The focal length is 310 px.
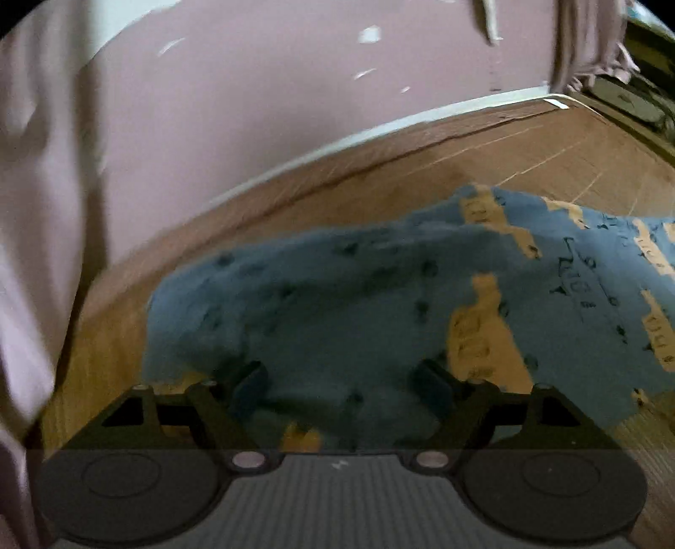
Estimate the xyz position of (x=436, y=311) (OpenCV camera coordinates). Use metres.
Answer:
(0.059, 0.013, 0.185)

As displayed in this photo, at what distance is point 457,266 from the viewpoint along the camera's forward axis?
20.5cm

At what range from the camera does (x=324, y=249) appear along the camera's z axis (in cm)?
21.0

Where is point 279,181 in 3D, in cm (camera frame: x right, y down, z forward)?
(-6.2, -10.9, 29.7)

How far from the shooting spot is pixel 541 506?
0.128 ft

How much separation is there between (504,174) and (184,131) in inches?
13.42

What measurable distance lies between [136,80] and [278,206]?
0.641 feet

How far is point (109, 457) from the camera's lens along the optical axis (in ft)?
0.16

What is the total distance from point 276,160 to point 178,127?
0.12 meters

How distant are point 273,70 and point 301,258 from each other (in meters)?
0.22

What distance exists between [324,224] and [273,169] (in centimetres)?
13.2

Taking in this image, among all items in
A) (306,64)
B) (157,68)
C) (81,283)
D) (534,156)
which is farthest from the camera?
(534,156)

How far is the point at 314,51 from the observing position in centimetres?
27.1

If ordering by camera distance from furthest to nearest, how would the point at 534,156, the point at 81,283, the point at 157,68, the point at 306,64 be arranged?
1. the point at 534,156
2. the point at 306,64
3. the point at 81,283
4. the point at 157,68

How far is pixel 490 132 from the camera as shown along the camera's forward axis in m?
0.35

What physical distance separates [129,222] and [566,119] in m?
0.71

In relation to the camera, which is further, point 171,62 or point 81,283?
point 81,283

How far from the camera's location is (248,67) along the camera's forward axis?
0.25 meters

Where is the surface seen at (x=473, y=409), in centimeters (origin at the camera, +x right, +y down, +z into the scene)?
(3.7, 3.3, 7.7)

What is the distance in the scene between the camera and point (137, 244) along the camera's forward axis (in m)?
0.27

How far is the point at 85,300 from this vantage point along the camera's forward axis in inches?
8.84

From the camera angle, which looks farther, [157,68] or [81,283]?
[81,283]

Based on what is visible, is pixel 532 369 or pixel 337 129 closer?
pixel 532 369
